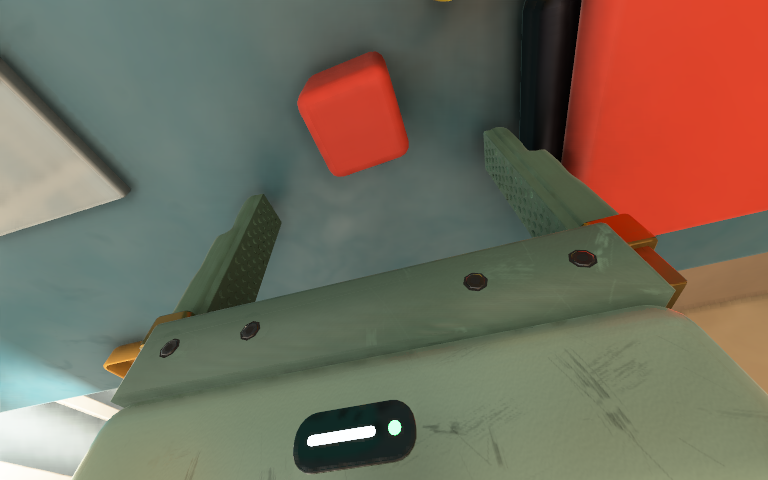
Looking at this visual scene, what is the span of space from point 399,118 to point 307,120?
0.110ft

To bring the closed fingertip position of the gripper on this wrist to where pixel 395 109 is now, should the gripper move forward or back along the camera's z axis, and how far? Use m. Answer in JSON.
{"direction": "back", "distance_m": 0.043}

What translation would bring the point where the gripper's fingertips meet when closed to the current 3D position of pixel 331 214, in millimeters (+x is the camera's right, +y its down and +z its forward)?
(-26, 15, 26)

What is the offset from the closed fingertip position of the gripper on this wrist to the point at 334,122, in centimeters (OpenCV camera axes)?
(-1.3, -1.3, -4.3)

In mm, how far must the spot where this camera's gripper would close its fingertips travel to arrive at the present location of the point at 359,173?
14

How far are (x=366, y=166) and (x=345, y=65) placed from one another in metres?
0.039

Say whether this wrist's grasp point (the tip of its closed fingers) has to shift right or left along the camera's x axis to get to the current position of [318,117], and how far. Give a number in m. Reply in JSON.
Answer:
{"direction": "left", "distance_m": 0.018}

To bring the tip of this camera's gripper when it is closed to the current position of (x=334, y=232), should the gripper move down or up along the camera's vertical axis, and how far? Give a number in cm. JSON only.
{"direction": "down", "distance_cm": 2.5}

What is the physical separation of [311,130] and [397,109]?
0.033 m

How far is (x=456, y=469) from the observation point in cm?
3.8

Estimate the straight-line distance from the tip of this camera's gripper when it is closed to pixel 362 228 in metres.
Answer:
0.042

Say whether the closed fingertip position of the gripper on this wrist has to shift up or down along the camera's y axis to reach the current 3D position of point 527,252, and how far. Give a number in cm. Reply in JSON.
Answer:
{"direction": "down", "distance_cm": 3.3}

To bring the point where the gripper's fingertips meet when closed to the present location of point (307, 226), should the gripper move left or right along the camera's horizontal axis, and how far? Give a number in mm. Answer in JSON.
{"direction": "left", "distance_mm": 42}

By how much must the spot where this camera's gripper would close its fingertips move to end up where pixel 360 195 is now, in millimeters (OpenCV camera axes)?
(-8, 5, 19)

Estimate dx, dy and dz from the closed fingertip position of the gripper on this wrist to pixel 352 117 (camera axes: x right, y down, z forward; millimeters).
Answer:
(-6, -14, -43)

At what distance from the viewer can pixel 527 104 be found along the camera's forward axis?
12.9 cm

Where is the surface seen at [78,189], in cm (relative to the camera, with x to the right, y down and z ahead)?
(-15.2, -2.5, 14.7)

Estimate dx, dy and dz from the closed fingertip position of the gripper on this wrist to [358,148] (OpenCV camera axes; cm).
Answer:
(-0.5, -0.5, -3.6)

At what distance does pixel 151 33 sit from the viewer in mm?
115

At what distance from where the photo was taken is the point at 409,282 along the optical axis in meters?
0.064
